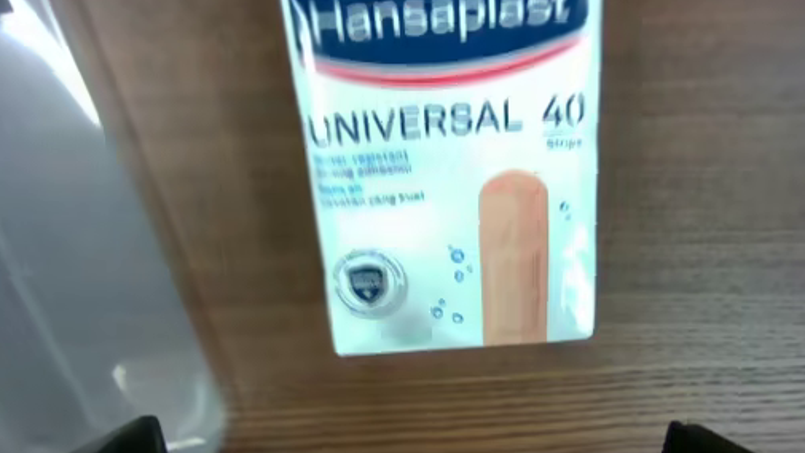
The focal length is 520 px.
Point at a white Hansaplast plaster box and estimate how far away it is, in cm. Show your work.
Position in the image: (448, 160)
Edge pixels: (308, 162), (598, 162)
Size in pixels = 598 − 308 = 290 px
Physical size ≈ 7.9 cm
Depth = focal length × physical size ÷ size in pixels = 520 × 7.9 ÷ 290 = 14.2 cm
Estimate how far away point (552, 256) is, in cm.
14.8
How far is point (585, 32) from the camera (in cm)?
12.8
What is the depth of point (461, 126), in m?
0.13
